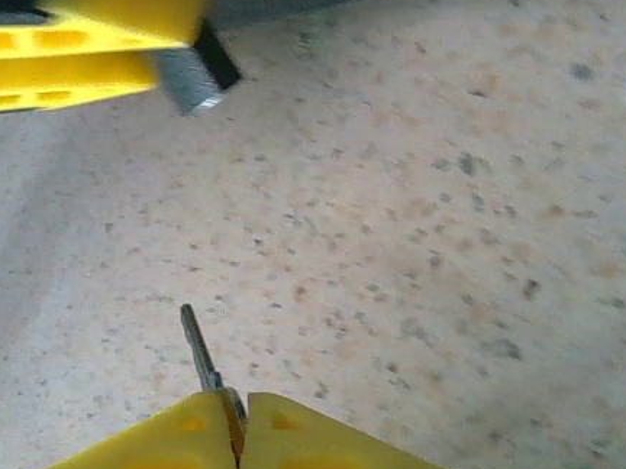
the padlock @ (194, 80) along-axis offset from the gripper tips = 2.4 inches
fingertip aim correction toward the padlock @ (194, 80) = Left 0.4 inches, up 1.7 inches
